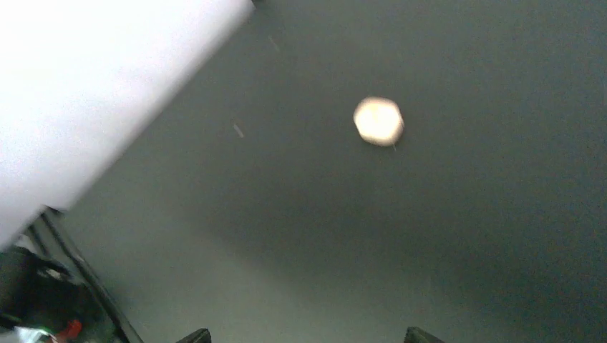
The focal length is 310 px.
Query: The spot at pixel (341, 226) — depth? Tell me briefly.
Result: The camera is separated from the spot at pixel (341, 226) by 13.6 inches.
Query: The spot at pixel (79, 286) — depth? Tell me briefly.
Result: The camera is separated from the spot at pixel (79, 286) by 17.0 inches.
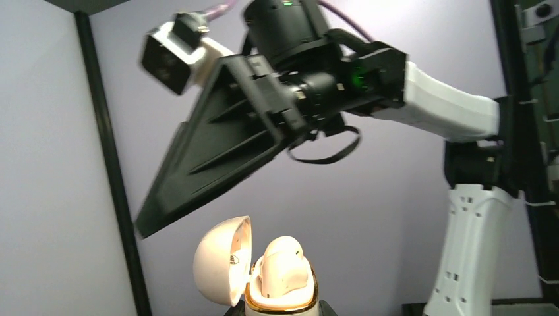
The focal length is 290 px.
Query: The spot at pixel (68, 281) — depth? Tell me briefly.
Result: The camera is separated from the spot at pixel (68, 281) by 25.9 inches.
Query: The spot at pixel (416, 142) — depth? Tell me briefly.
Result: The camera is separated from the spot at pixel (416, 142) by 24.8 inches.
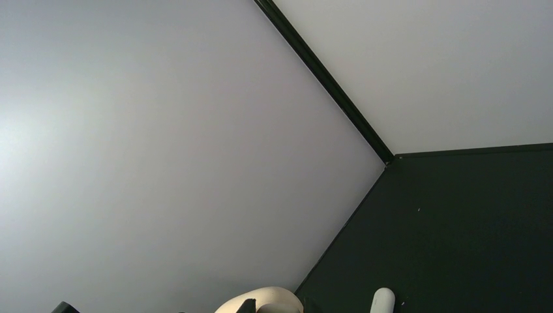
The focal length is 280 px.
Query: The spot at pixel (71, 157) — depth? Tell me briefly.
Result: The camera is separated from the spot at pixel (71, 157) by 23.6 inches.
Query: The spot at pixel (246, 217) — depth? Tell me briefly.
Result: The camera is separated from the spot at pixel (246, 217) by 29.2 inches.
